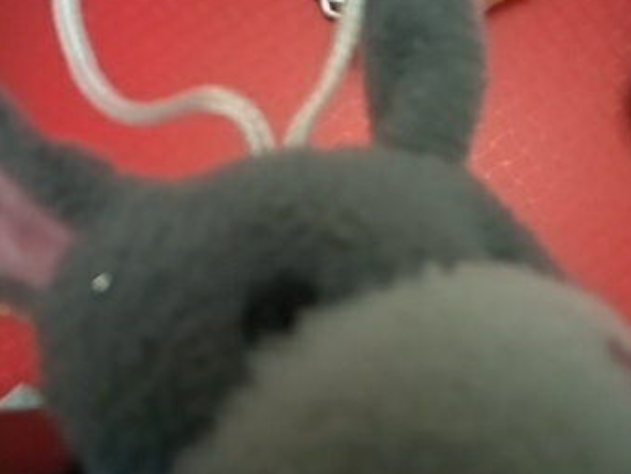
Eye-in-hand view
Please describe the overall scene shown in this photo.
A gray plush animal with long ears and a lighter muzzle fills much of the view, seen very close and out of focus. A pale cord extends from the top of its head. Behind it is a bright red surface.
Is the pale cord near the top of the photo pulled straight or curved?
The pale cord is curved, bending loosely on its left side.
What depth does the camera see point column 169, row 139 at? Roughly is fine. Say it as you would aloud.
nine inches
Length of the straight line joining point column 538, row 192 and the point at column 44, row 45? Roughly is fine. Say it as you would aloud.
seven inches
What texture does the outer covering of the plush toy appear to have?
The covering appears soft and fuzzy, like short fur.
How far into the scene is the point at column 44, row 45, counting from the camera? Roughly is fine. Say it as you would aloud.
nine inches
